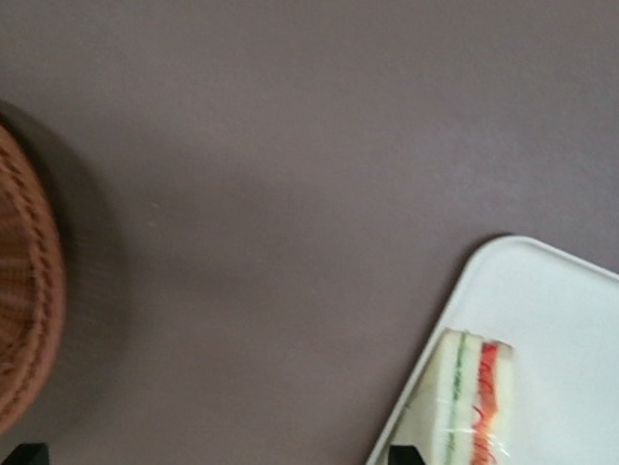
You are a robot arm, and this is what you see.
[request] camera to the point at 129,357 distance pls
[reply] 42.8 centimetres
[request] I'm checking: the worktop seen at 277,128 further than 100 centimetres from the camera? (Use "n/a" if it's out of view.)
[reply] no
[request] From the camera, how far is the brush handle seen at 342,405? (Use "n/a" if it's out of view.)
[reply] n/a
